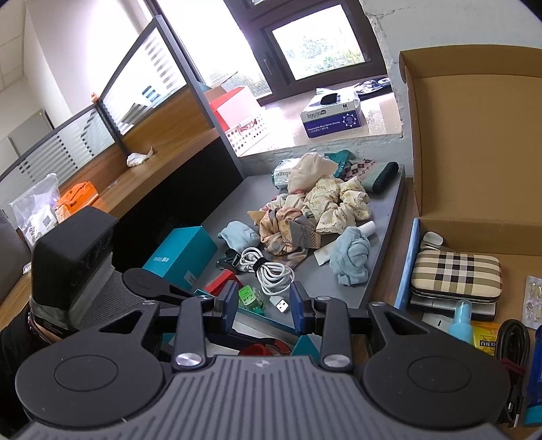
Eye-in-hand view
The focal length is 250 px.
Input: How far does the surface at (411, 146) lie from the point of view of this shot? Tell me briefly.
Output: Around 39.0 centimetres.
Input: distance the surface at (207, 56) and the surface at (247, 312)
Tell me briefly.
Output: Roughly 183.9 centimetres in a straight line.
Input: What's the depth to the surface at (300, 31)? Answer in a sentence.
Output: The surface at (300, 31) sits about 106.6 centimetres away.
